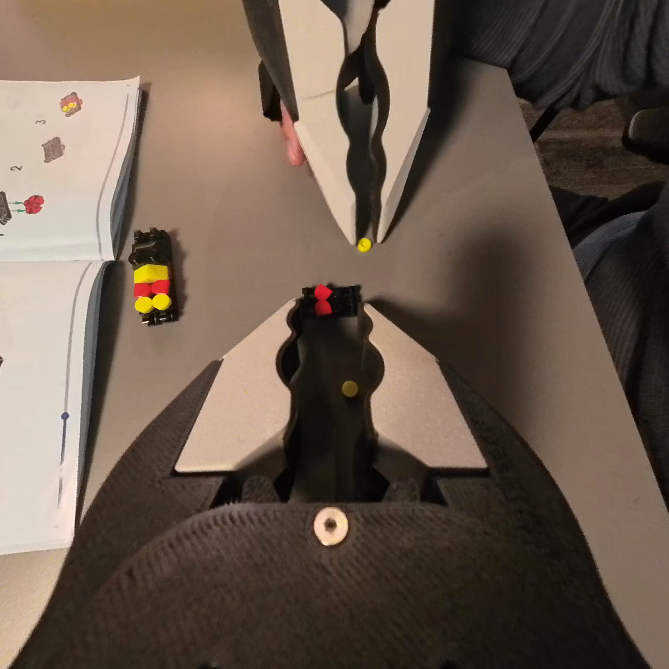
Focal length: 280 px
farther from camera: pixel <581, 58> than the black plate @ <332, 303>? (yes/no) Yes
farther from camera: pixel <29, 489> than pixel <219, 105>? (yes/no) No
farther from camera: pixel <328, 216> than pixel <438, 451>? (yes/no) Yes
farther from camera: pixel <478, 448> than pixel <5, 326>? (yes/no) No
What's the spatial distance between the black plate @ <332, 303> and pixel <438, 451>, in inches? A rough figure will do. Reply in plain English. distance from the black plate @ <332, 303> to pixel <438, 451> is roughly 4 inches
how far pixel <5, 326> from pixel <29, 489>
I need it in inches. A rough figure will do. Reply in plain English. The distance from pixel <5, 326> to pixel <29, 489> is 3 inches.
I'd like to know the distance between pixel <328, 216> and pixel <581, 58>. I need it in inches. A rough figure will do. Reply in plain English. A straight line from pixel <328, 216> to pixel <581, 58> would be 10 inches long.
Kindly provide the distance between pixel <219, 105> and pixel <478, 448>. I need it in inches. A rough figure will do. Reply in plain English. A straight line from pixel <219, 105> to pixel <478, 448> would be 10 inches long.
